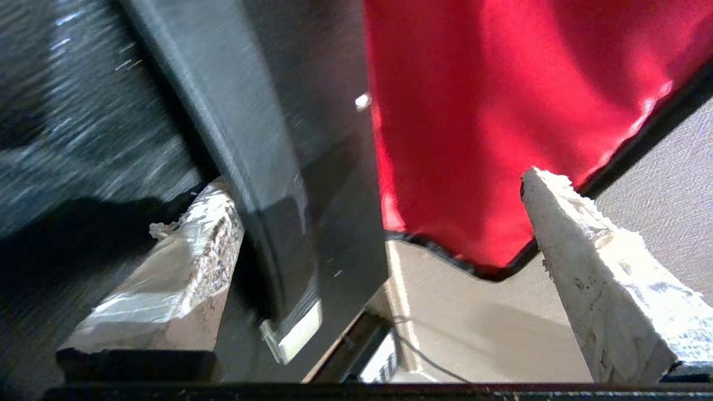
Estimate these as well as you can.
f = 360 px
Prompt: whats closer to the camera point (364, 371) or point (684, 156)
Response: point (684, 156)

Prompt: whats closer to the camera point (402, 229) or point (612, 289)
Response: point (612, 289)

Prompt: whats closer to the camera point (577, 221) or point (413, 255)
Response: point (577, 221)

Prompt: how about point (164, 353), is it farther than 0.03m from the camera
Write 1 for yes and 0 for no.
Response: 1

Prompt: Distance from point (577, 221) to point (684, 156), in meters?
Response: ~0.150m

